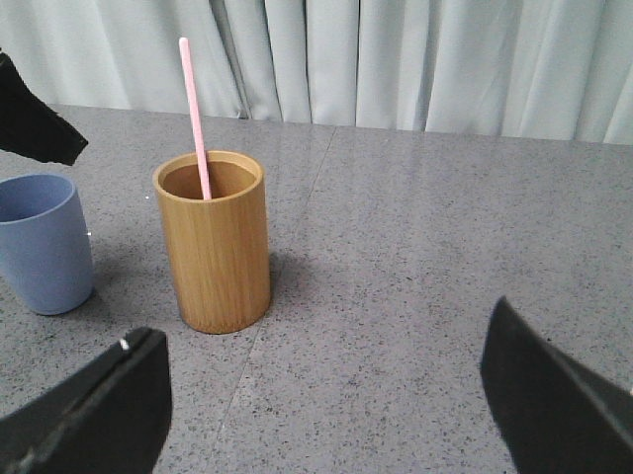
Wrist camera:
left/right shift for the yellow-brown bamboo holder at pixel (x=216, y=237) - left: 0.074 m
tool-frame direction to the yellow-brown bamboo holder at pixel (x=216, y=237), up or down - down
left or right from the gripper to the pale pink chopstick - left
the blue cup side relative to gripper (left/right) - left
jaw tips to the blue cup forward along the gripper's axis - 0.249 m
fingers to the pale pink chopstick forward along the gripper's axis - 0.273 m
